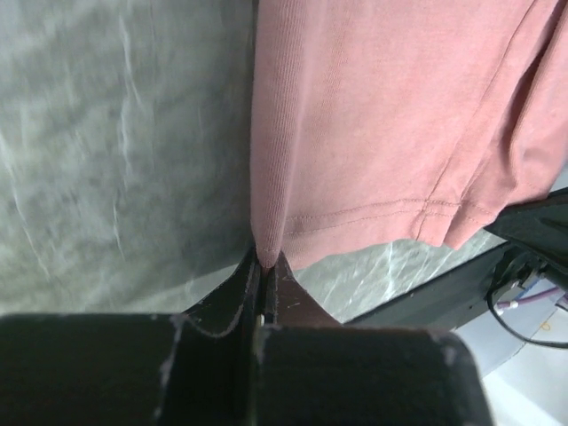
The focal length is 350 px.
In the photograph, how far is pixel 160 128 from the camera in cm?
10.1

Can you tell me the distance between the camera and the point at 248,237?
0.145 metres

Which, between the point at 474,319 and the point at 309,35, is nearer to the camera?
the point at 309,35

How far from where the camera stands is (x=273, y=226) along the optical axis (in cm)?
12.6

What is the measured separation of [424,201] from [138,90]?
155 millimetres

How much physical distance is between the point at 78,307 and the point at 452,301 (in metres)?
0.310

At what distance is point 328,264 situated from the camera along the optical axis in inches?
7.40

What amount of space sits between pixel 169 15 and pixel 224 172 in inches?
1.97

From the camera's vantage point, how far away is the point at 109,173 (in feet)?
0.332

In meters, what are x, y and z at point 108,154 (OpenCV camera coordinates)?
(-0.049, -0.017, 0.098)

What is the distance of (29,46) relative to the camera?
7.6cm

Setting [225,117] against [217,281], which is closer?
[225,117]

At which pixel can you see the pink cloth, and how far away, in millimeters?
(374, 134), 141 millimeters

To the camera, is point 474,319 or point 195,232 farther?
point 474,319

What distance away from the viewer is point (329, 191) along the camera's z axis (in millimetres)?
148

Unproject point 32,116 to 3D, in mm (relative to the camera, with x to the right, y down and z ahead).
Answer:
(-61, -24, 84)

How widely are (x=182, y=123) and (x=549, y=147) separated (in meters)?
0.217

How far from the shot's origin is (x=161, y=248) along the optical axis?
0.415ft
